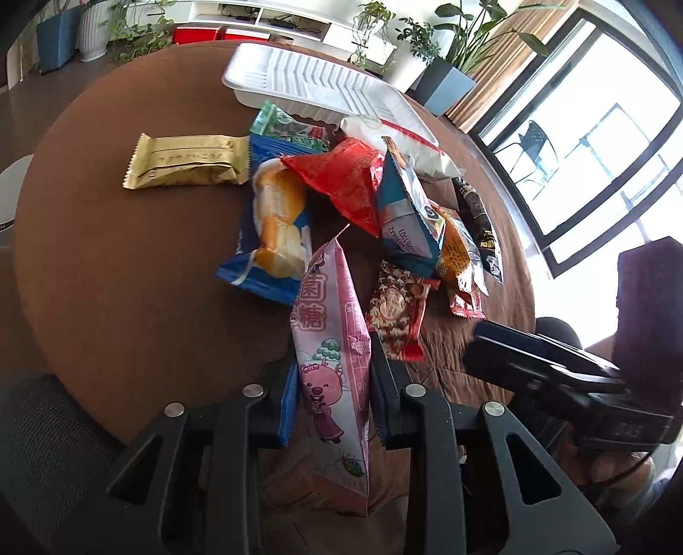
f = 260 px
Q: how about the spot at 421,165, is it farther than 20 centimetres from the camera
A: yes
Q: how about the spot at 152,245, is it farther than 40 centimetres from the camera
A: no
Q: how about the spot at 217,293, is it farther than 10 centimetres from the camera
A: yes
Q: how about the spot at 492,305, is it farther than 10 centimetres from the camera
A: yes
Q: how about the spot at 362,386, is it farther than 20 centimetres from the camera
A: no
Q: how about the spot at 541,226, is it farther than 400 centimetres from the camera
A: no
